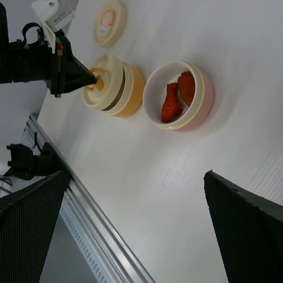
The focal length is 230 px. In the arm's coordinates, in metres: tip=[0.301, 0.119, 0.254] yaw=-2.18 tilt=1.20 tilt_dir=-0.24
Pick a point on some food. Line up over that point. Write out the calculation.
Food: at (171, 107)
Going straight down, the gripper lands at: (248, 181)
Gap right in the image ~ -0.102 m
Gap up in the image ~ 0.122 m
Image right, in the arm's axes = (cos(yaw), sin(yaw)) = (cos(-2.18), sin(-2.18)) = (-0.572, -0.820)
Image up, in the arm's axes = (-sin(yaw), cos(yaw)) = (0.820, -0.572)
Move = gap right * image right + gap up * image up = -0.102 * (-0.572, -0.820) + 0.122 * (0.820, -0.572) = (0.158, 0.014) m
Target = tip + move = (0.301, 0.119) + (0.158, 0.014) = (0.459, 0.133) m
Length of the move = sqrt(0.158**2 + 0.014**2) = 0.159 m
Lined up before the move (within 0.02 m)? 0.159 >= 0.02, so no
